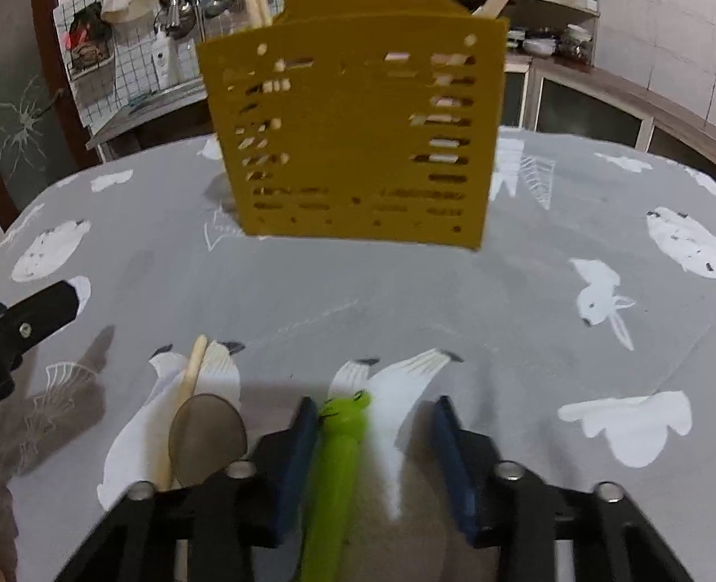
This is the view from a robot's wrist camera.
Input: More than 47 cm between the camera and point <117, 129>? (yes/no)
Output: Yes
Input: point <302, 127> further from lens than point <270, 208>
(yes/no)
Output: No
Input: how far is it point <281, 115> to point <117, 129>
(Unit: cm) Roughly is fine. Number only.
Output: 85
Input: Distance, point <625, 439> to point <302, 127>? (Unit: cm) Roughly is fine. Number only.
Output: 21
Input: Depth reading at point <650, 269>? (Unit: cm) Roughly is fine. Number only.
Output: 17
